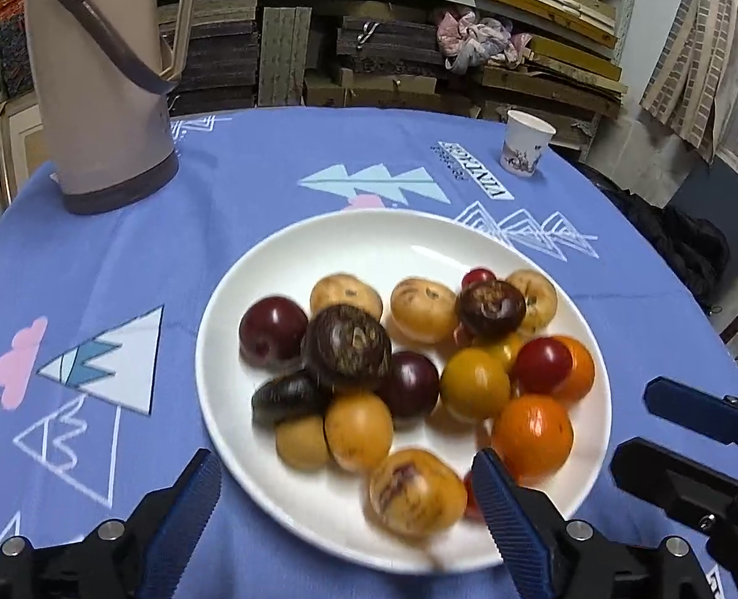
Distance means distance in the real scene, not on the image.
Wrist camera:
range point (x=358, y=194) to point (x=492, y=283) - 0.221 m.
camera distance difference point (x=267, y=80) vs point (x=358, y=194) - 0.771 m.
foreground pick, point (x=540, y=273) vs point (x=455, y=89) - Point (x=540, y=273).
camera depth of point (x=171, y=100) - 1.097 m.
point (x=492, y=283)/point (x=431, y=216) farther from lens - Point (x=431, y=216).
point (x=455, y=89) distance from point (x=267, y=80) - 0.698 m.
